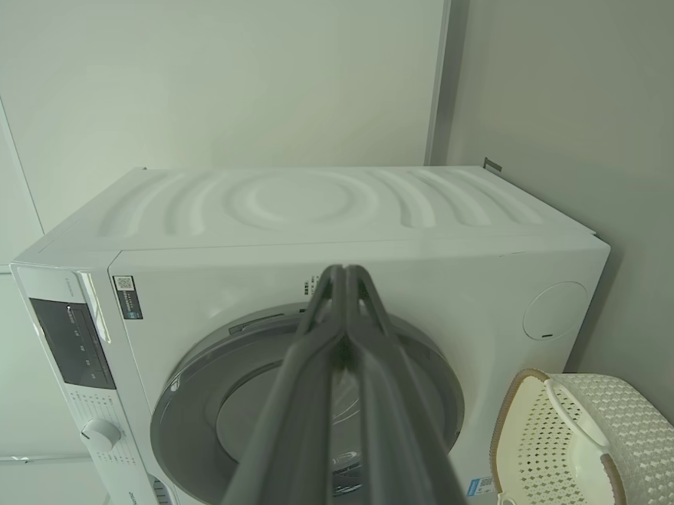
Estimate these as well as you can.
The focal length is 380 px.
Q1. Which of the point at (178,196) and the point at (514,6) is the camera farther from?
A1. The point at (514,6), it's more distant.

Q2. Say the depth of the point at (362,147). (in cm) Round it.
A2. The camera is 108 cm from the point at (362,147).

Q3. Measured from the camera, is the point at (228,73) farther than the point at (582,116)? Write 1 for yes and 0 for no.
A3. 1

Q4. What's the distance to the point at (574,162) from the camera position? (in cm) Round it.
A4. 64 cm from the camera.

Q5. Camera distance of the point at (112,208)? (in cm) Round it.
A5. Looks like 62 cm.

Q6. how far the point at (582,116) from the point at (574,162)
(in cm) Round it.
A6. Roughly 7 cm in a straight line.

Q7. Not the pixel distance, the real one: how far is the point at (514,6) from the point at (228,73)? (in cm) Round it.
A7. It's about 67 cm.

